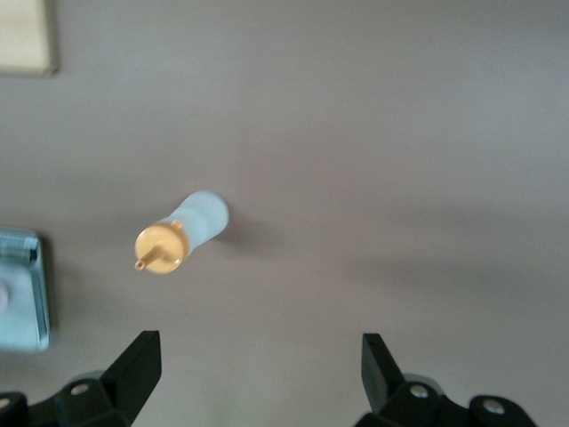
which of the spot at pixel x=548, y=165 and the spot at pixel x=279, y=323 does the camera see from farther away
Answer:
The spot at pixel x=279, y=323
